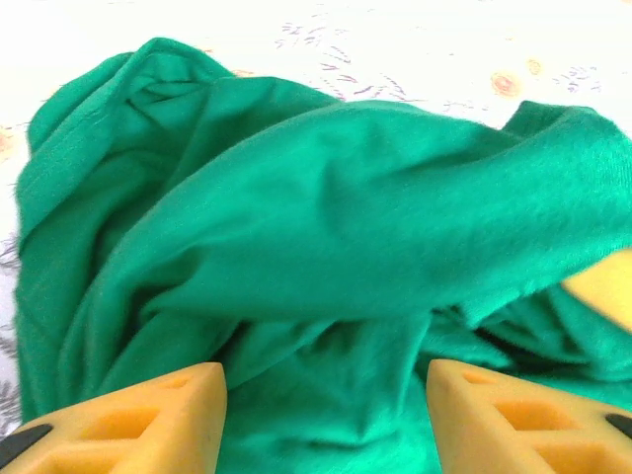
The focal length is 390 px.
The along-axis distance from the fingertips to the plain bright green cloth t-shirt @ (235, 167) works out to 47 millimetres.
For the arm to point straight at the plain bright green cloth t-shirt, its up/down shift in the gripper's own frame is 39 millimetres up.
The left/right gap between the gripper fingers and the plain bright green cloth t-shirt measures 28 millimetres left.
